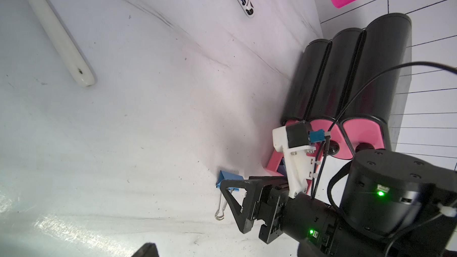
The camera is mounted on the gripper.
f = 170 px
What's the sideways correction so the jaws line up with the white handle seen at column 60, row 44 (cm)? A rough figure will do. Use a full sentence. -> Compared with the fingertips, the white handle seen at column 60, row 44 sits off to the side by 15 centimetres to the left.
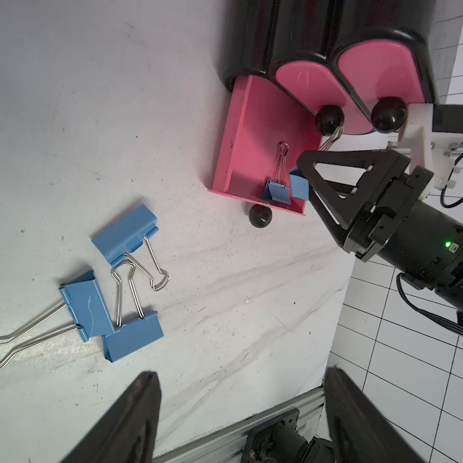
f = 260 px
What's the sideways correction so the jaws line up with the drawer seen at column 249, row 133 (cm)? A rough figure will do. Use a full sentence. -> Compared with the fingertips, the drawer seen at column 249, row 133 sits off to the side by 2 centimetres to the right.
